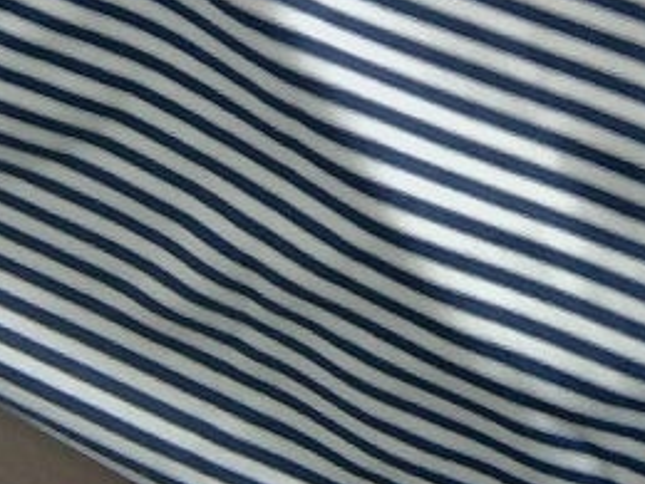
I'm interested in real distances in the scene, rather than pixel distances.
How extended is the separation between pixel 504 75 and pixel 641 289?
0.05m

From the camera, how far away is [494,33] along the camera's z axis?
8.65 inches

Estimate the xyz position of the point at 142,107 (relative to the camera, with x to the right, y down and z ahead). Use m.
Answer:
(-0.038, -0.029, 0.246)

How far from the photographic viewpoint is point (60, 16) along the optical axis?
0.24m

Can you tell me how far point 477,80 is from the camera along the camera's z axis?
22.3 centimetres

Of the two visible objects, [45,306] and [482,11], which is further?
[45,306]

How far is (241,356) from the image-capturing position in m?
0.25

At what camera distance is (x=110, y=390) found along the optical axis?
25.7 cm

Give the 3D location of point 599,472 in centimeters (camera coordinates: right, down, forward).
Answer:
(5.6, 4.6, 23.4)

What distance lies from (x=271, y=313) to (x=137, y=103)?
53mm

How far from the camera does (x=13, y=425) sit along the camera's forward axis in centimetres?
27.2

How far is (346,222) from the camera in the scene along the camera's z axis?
232mm

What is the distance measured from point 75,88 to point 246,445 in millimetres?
85

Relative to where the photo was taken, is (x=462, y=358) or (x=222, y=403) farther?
(x=222, y=403)

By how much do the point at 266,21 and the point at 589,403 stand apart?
3.88 inches

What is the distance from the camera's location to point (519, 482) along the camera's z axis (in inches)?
9.42

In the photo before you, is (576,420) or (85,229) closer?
(576,420)

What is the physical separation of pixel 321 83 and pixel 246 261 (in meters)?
0.04

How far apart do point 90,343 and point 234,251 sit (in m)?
0.04

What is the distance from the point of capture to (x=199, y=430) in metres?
0.26

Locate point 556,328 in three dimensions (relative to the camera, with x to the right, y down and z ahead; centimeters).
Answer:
(4.6, 1.7, 22.5)
